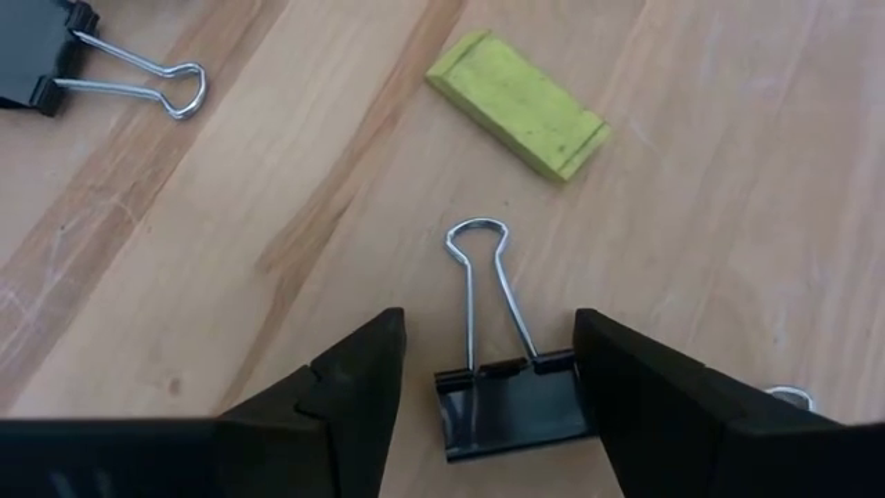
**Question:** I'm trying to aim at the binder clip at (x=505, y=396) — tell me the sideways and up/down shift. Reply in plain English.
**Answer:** To point right at the binder clip, I need to shift 0.3 cm right and 1.1 cm down.

